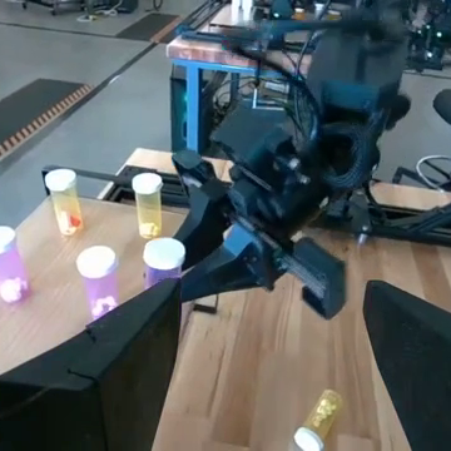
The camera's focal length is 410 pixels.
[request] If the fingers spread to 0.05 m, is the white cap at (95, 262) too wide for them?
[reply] no
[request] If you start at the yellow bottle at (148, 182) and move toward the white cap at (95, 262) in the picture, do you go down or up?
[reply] down
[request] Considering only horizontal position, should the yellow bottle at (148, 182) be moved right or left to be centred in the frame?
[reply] right
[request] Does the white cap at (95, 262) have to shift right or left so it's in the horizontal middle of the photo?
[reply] right
